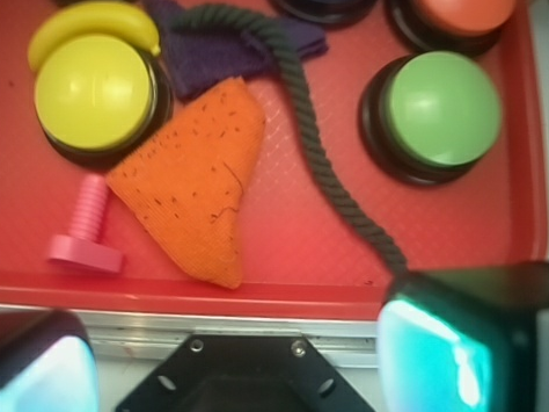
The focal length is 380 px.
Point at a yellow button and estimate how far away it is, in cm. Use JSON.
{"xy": [94, 85], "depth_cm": 22.2}
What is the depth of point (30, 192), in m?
0.249
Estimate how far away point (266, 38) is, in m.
0.234
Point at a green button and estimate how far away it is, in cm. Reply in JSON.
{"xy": [444, 102], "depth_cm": 22.2}
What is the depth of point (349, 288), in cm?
24.2
